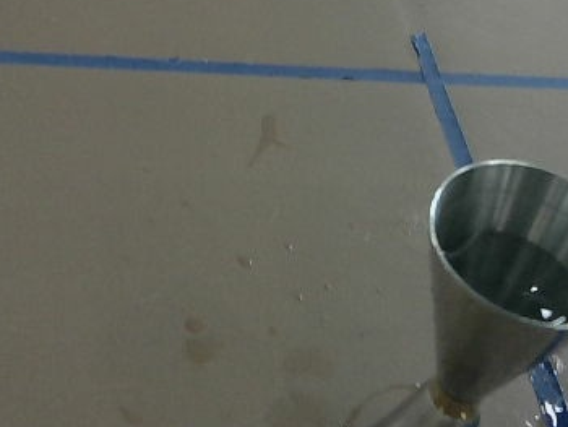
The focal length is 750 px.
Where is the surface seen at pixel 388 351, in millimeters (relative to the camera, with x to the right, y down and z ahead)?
(38, 50, 278)

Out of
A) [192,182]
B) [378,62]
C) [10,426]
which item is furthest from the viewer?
[378,62]

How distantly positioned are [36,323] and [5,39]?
6.63 inches

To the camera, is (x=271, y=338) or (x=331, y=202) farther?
(x=331, y=202)

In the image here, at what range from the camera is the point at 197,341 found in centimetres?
27.4

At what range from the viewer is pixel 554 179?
175 millimetres

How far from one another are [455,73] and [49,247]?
0.744 ft

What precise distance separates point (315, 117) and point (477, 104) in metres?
0.089

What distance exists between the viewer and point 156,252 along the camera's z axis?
299 mm

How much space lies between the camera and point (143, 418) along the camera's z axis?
0.253 metres

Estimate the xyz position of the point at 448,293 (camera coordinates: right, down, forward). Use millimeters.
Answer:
(35, 17, 161)

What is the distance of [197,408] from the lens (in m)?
0.256

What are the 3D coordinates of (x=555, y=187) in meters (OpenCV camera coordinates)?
(0.065, -0.006, 0.176)

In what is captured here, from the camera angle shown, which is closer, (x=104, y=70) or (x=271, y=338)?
(x=271, y=338)

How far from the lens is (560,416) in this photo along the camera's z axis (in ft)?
0.870

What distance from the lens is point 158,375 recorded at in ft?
0.865

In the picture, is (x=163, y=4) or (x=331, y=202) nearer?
(x=331, y=202)

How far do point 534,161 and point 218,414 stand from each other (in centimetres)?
19.9

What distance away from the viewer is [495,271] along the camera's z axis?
186mm

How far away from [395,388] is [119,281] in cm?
10.7

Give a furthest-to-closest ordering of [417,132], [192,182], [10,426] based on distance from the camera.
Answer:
1. [417,132]
2. [192,182]
3. [10,426]

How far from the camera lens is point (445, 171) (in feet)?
1.136

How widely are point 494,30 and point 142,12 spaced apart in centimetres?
20.3
